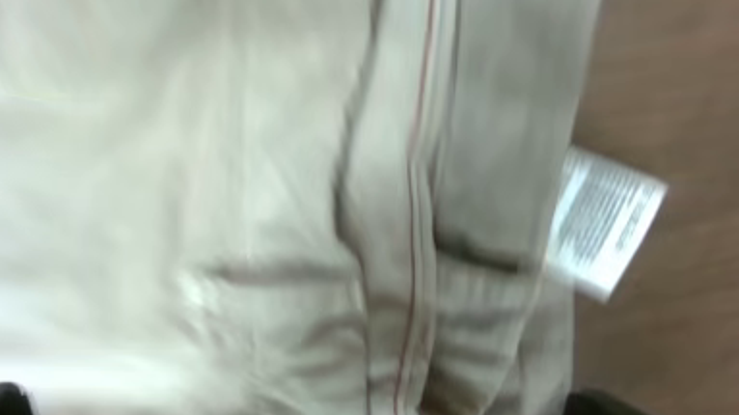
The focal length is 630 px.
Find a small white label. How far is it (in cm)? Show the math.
Position in the image: (608, 221)
Edges: (570, 281), (620, 164)
Apparent size = √((620 - 570)² + (281 - 164)²) = 127 px
Real size ≈ 4.1 cm
Depth = focal length · real size / apparent size = 630 · 4.1 / 127 = 20.3 cm
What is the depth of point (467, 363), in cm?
20.6
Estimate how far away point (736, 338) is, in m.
0.200
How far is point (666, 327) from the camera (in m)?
0.204
